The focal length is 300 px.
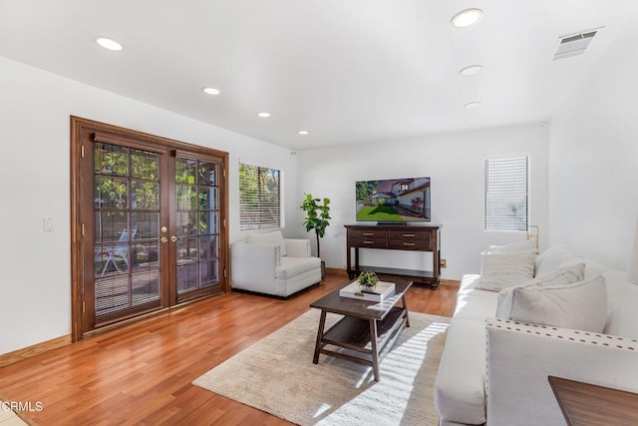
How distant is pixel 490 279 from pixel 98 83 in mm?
4126

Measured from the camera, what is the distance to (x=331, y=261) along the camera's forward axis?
579cm

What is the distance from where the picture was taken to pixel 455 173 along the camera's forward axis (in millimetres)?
4734

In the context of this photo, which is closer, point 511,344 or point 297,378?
point 511,344

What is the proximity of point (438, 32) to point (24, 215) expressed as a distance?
11.5ft

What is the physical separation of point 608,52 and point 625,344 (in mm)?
2261

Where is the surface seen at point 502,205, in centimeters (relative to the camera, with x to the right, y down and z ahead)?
(275, -12, 447)

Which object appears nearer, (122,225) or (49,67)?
(49,67)

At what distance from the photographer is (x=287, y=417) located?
173cm

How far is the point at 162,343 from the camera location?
2.73m

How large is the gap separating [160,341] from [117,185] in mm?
1649

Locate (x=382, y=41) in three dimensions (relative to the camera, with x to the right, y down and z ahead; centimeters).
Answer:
(45, -121, 210)

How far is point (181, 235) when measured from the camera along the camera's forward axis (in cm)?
378

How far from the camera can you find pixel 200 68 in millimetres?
2506

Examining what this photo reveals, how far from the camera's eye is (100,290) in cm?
298

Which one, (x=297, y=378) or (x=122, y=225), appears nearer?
(x=297, y=378)

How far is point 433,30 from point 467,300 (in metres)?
2.08

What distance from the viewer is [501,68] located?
2523 mm

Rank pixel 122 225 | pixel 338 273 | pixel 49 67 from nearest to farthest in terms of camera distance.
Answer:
pixel 49 67 → pixel 122 225 → pixel 338 273

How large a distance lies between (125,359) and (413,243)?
3.75m

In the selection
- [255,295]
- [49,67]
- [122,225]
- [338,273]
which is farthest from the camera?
[338,273]

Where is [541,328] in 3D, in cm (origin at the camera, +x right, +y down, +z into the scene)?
(86, 44, 115)

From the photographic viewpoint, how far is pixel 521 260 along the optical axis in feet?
9.19
